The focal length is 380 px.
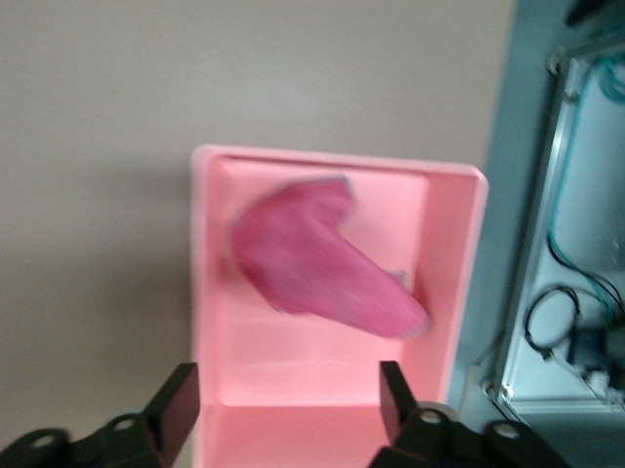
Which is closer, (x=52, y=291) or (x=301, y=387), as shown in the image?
(x=52, y=291)

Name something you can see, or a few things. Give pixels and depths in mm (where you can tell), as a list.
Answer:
- cloth (322, 269): 376 mm
- bin (210, 322)

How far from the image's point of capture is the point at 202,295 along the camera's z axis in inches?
13.07

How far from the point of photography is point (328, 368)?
463 mm

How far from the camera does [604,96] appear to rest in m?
1.127

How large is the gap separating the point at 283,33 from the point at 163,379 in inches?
15.94

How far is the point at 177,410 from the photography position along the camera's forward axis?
128mm

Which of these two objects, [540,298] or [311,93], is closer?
[311,93]

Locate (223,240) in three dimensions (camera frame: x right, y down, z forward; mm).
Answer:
(-98, 5, 403)

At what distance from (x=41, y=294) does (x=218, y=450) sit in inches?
9.94

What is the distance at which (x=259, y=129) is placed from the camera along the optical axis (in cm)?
39.0

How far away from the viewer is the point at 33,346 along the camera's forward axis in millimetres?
414

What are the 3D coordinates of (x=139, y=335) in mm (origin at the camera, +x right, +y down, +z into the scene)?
(-199, 114, 426)

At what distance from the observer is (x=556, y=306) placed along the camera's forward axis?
129.6 centimetres

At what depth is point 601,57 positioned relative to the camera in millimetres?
1059

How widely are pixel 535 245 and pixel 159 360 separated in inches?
47.54

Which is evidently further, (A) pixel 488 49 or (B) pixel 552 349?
(B) pixel 552 349

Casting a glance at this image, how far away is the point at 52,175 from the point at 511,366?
1.455m
